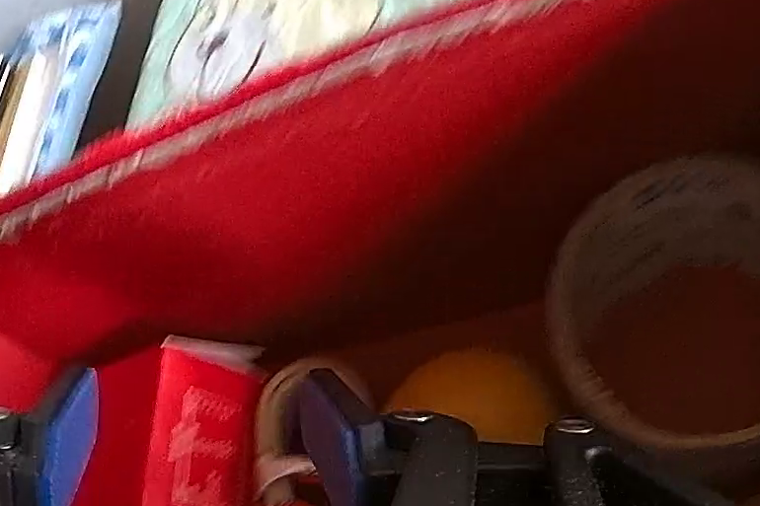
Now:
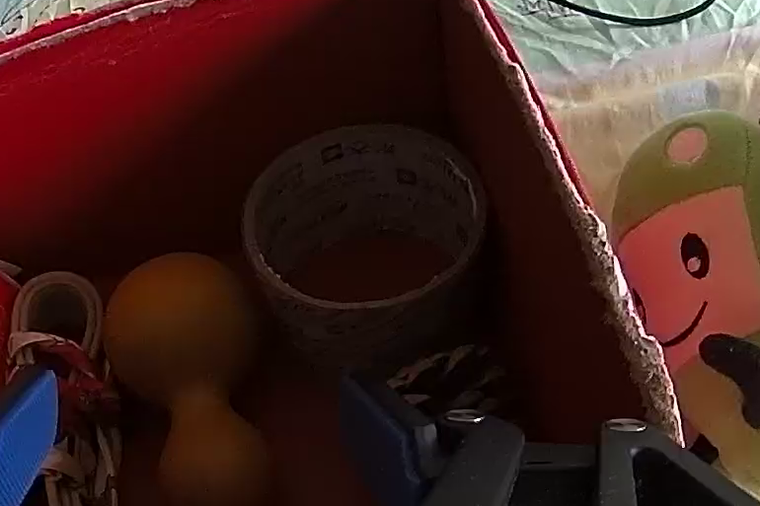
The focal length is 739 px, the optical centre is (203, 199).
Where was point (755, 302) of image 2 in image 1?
out of view
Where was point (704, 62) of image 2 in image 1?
out of view
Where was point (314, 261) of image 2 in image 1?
[619, 321]
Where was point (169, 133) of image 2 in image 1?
[440, 193]
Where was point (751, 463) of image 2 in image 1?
out of view
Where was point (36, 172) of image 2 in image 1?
[269, 251]
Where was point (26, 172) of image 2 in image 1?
[257, 252]
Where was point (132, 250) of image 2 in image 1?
[396, 316]
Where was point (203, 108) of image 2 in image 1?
[484, 161]
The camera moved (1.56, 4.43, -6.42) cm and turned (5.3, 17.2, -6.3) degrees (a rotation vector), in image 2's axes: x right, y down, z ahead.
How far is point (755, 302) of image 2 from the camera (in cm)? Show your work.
Match in image 1: out of view, so can't triangulate
Depth ≈ 16.6 cm
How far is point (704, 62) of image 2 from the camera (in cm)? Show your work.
Match in image 1: out of view, so can't triangulate
Depth ≈ 29.9 cm
